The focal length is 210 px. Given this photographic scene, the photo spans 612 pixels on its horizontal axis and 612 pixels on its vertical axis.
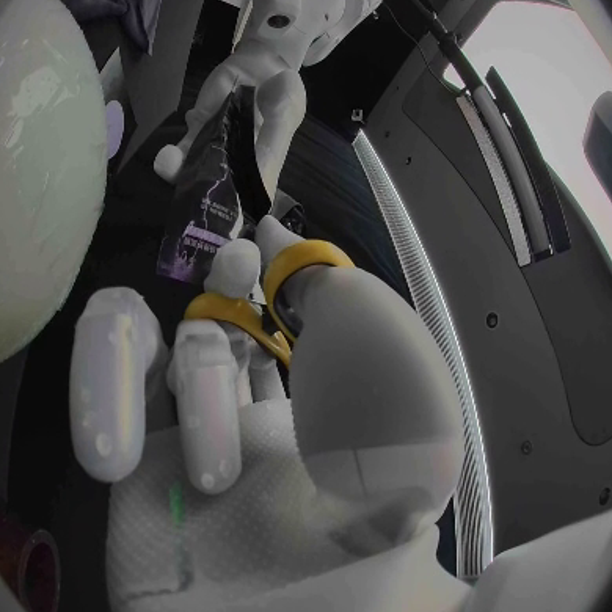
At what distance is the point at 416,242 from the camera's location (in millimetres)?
1602

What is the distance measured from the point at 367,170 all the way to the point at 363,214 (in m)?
0.886

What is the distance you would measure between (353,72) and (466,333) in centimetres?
246.1

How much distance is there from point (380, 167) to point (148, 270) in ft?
7.521

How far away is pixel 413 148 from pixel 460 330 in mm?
1441

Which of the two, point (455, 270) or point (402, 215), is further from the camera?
point (402, 215)

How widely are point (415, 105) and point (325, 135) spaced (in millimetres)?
1024

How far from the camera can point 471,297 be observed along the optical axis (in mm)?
1182

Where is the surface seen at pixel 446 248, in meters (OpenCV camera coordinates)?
(1.063, -0.335, 1.386)

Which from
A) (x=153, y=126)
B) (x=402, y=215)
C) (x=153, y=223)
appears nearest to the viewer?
(x=153, y=126)

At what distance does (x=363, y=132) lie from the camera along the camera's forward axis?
238.4cm

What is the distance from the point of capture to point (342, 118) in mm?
2303

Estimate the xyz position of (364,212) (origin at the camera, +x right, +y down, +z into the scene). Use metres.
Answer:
(0.509, -0.633, 1.708)

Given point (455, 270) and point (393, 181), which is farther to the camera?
point (393, 181)

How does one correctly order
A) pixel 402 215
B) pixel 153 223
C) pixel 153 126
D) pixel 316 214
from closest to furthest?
pixel 153 126 < pixel 153 223 < pixel 316 214 < pixel 402 215

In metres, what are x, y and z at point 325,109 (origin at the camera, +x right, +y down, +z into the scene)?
(0.278, -1.949, 2.187)

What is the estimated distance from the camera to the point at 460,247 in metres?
1.288

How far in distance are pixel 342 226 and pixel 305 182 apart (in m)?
0.343

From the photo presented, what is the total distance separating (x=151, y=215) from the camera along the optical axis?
578 mm

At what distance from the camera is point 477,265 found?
3.818 ft

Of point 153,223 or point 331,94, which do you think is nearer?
point 153,223

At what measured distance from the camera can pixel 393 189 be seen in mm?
1881

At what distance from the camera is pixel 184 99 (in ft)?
3.195
